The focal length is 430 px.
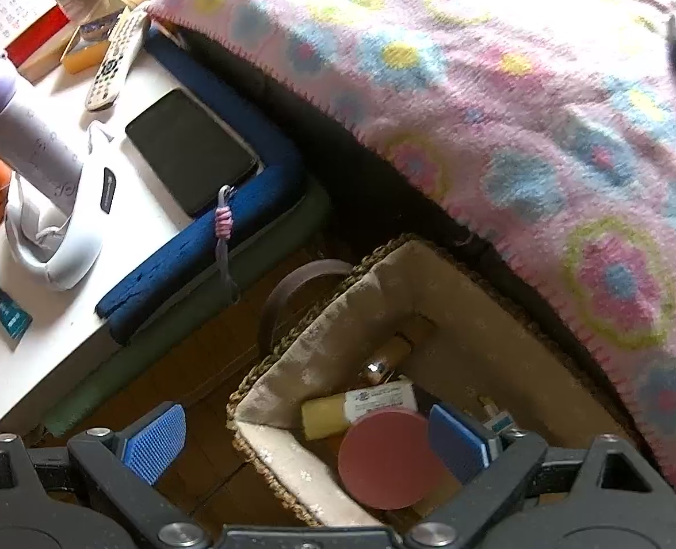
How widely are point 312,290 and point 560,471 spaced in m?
0.219

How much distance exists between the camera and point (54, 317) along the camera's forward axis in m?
0.329

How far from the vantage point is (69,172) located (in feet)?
1.050

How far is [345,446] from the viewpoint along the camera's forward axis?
29.0 centimetres

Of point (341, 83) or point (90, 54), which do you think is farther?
point (90, 54)

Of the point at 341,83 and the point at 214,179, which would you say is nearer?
the point at 341,83

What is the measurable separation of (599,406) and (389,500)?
0.160 m

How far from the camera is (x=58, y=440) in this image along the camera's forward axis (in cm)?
36.3

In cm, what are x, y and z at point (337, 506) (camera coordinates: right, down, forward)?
(0.1, 15.4, 25.6)

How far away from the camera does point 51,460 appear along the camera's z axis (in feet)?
0.251

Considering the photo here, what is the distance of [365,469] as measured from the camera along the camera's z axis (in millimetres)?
283

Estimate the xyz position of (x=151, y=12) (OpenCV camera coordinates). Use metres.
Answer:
(-0.221, -0.331, 0.422)

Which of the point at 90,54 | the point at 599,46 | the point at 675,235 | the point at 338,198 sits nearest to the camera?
the point at 675,235

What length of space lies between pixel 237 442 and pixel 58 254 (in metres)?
0.220

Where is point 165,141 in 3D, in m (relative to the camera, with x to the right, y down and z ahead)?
(-0.163, -0.131, 0.376)

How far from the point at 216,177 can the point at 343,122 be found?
120 millimetres

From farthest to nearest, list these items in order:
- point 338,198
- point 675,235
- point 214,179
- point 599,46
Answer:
point 338,198, point 214,179, point 599,46, point 675,235

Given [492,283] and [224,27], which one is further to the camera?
[224,27]

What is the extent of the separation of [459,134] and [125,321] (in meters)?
0.292

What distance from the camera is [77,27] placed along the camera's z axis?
1.551ft

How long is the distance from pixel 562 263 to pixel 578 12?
8.95 inches

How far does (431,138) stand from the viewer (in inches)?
10.55

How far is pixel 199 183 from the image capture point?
1.147 feet
